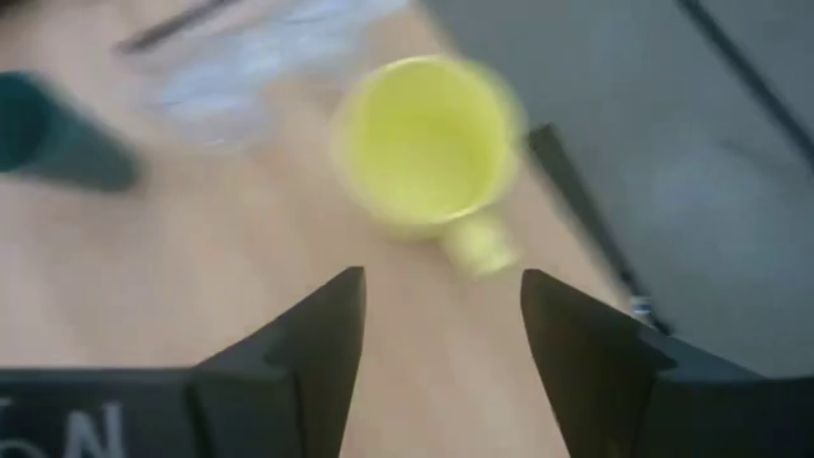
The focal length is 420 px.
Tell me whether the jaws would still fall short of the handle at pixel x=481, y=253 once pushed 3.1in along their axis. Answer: Yes
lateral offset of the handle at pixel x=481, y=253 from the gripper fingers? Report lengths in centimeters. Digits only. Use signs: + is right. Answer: +4.1
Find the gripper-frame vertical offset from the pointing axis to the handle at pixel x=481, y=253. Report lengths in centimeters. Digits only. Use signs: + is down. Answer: +6.1
